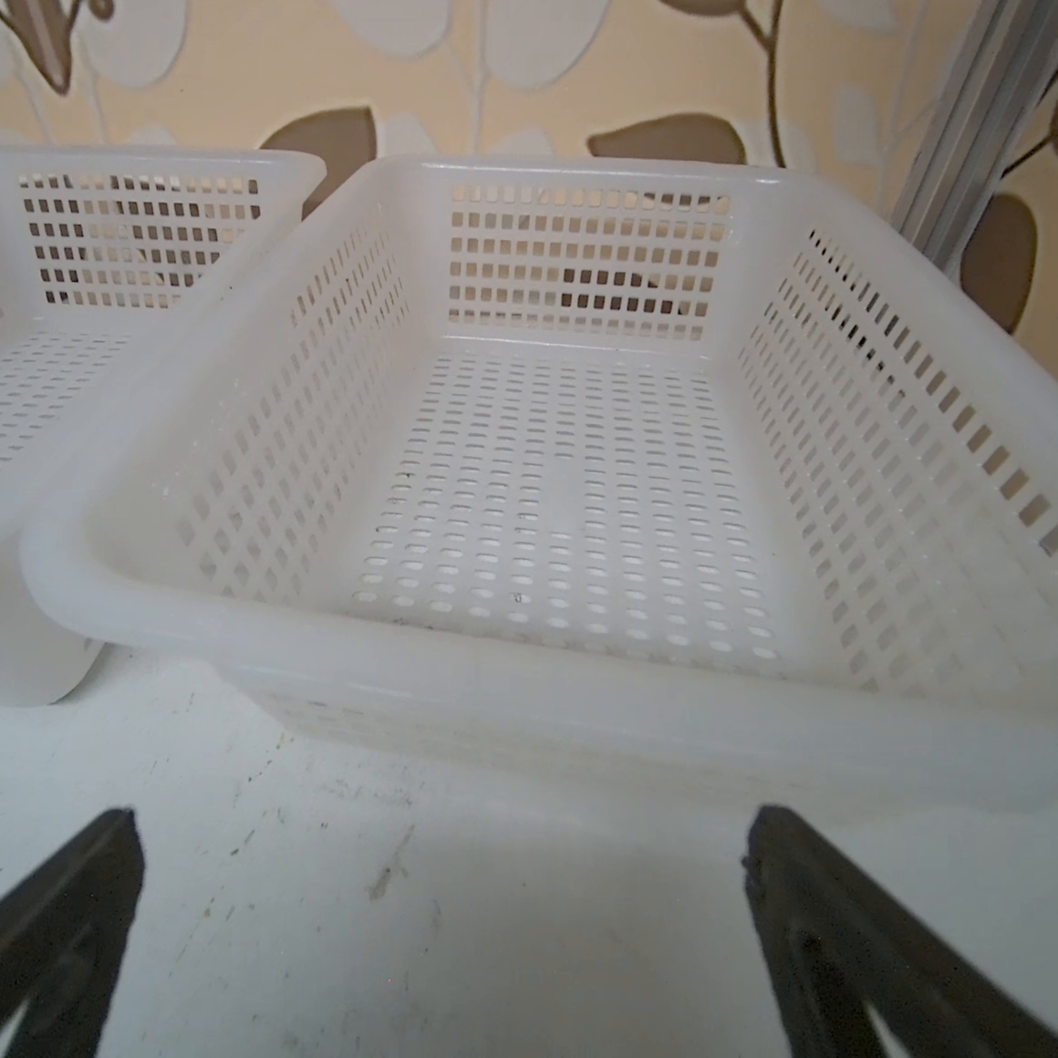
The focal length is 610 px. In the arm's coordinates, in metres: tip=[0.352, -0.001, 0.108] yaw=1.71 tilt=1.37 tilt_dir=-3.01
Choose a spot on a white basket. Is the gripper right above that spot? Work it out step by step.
White basket: at (614, 413)
Going straight down, the gripper lands at: (431, 1033)
Error right in the picture ≈ 0.105 m
Error up in the picture ≈ 0.259 m
Picture right, in the arm's axes = (cos(yaw), sin(yaw)) = (cos(1.71), sin(1.71)) = (-0.139, 0.990)
Picture up, in the arm's axes = (-sin(yaw), cos(yaw)) = (-0.990, -0.139)
Move = error right × picture right + error up × picture up = 0.105 × (-0.139, 0.990) + 0.259 × (-0.990, -0.139) = (-0.271, 0.068) m
New position = tip + move = (0.352, -0.001) + (-0.271, 0.068) = (0.081, 0.067) m
Length of the move = √((-0.271)² + 0.068²) = 0.279 m
Lined up (within 0.02 m)? 0.279 ≥ 0.02, so no
